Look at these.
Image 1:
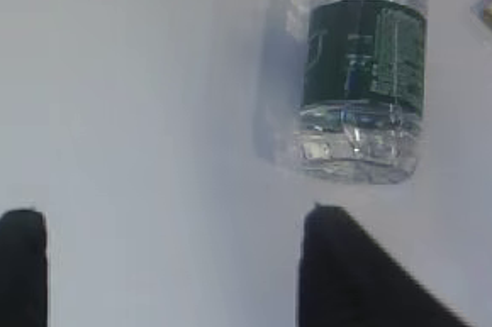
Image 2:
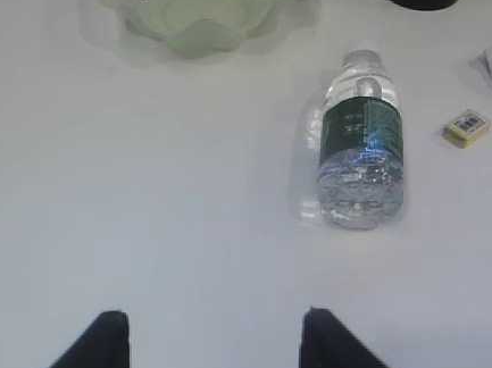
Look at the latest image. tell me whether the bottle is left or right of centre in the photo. right
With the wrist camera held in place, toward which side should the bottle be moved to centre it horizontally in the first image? left
